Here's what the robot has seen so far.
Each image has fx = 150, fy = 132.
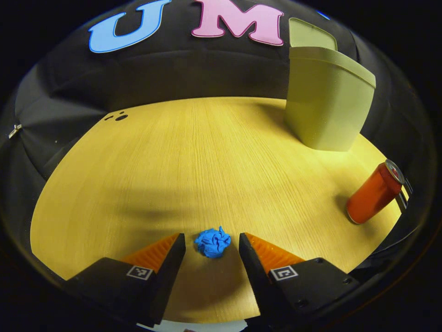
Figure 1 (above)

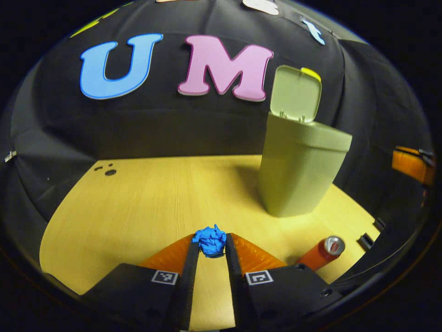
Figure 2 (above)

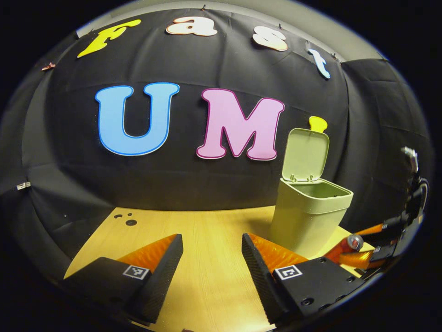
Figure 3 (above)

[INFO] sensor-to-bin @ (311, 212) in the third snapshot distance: 289mm
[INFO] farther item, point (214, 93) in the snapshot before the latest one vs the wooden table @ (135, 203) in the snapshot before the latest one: Point (214, 93) in the snapshot before the latest one
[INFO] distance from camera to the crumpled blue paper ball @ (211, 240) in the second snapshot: 119mm
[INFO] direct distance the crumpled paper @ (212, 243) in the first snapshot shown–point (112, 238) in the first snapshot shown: 140mm
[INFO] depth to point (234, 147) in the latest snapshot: 573mm
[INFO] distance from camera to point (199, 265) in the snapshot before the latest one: 226mm
